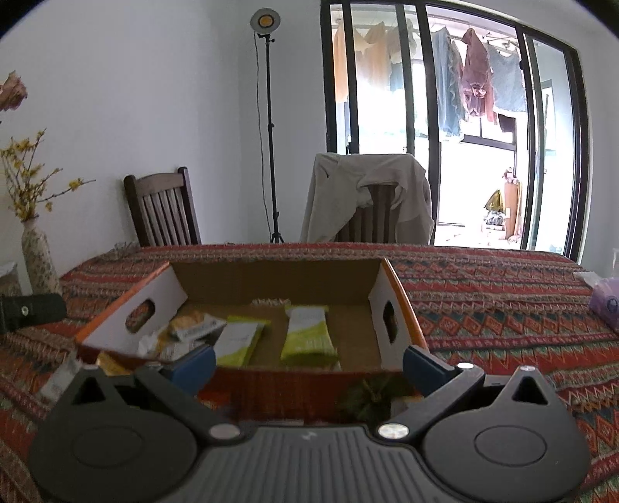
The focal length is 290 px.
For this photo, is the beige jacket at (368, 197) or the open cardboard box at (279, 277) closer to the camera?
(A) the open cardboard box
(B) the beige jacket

(A)

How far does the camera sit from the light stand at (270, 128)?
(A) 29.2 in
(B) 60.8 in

(B)

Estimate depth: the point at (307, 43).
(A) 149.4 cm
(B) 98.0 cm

(A)

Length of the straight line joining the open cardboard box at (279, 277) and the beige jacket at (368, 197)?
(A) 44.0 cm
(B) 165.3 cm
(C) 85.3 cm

(C)

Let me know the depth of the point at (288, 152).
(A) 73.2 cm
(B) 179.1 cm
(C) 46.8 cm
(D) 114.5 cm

(B)

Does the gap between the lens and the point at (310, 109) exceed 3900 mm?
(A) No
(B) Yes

(A)

